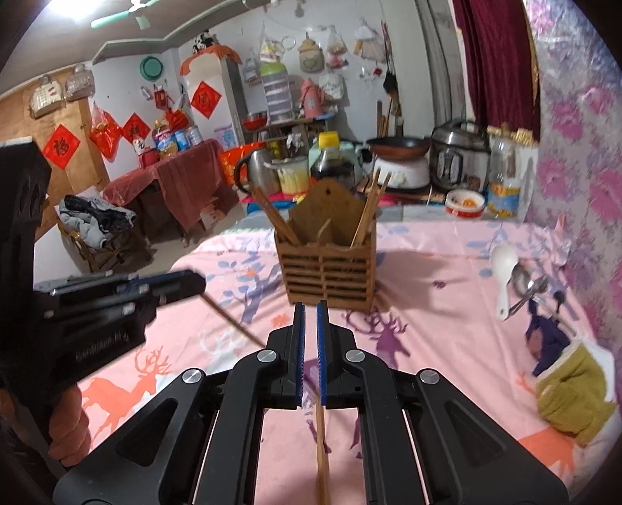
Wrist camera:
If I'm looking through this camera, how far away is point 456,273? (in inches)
15.7 inches

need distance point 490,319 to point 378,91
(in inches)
91.0 inches

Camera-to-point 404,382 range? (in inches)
2.7 inches

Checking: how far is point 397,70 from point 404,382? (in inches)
91.4 inches

